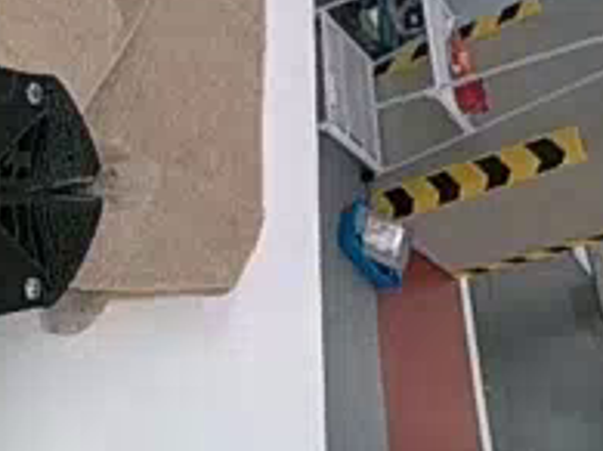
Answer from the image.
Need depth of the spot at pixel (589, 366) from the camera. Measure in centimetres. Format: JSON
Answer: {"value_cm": 504.0}
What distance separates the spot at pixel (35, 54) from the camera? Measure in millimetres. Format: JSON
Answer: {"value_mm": 369}
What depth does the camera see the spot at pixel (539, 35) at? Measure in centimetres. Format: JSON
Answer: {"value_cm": 240.5}
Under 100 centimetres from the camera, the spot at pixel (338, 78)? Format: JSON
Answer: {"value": false}
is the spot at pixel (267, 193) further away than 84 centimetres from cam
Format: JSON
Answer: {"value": false}
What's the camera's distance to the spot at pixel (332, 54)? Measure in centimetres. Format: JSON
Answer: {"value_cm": 249.4}
